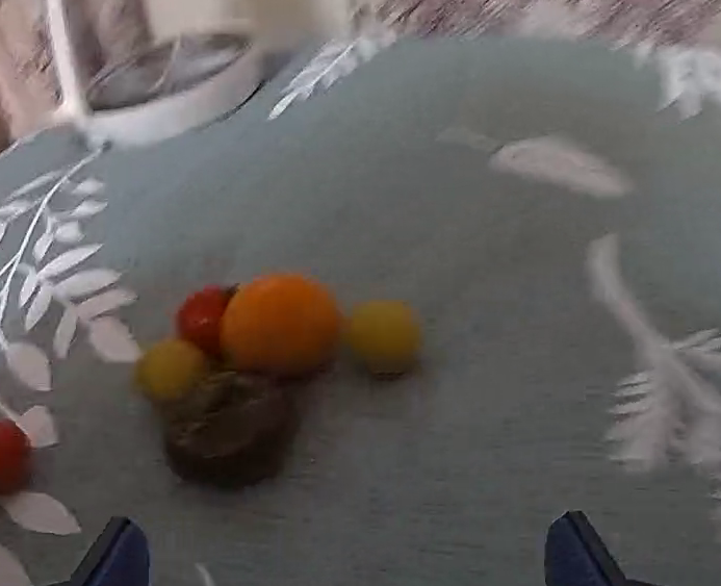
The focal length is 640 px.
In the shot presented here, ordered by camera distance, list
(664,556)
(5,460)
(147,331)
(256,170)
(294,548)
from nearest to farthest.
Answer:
(664,556) < (294,548) < (5,460) < (147,331) < (256,170)

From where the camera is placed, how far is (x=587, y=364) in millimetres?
205

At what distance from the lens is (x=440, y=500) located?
17.5cm

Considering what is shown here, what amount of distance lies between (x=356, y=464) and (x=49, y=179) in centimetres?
34.0

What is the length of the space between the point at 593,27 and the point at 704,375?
15.81 inches

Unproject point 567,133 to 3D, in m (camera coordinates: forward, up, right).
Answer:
(0.331, 0.088, 0.113)

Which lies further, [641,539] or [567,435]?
[567,435]

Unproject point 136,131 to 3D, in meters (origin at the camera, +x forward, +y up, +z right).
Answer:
(0.429, 0.118, -0.158)

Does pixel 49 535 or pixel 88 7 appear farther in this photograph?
pixel 88 7

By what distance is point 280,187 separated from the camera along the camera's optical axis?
0.33 meters

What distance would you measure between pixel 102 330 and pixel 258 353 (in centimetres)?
9.8

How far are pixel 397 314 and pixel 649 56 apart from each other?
321 millimetres

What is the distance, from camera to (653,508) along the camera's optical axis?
0.16 meters

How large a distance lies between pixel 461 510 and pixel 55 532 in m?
0.13

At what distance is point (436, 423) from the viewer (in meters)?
0.20

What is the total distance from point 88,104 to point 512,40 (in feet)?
1.05

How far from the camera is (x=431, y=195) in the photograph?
30.1cm

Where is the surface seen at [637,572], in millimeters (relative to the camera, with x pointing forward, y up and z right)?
(144, -71, 73)

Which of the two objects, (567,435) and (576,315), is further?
(576,315)

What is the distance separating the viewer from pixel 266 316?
0.21m

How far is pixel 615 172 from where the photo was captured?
0.30 m

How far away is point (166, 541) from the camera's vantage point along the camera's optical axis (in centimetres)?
17.7

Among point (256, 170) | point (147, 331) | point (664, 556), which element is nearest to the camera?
point (664, 556)
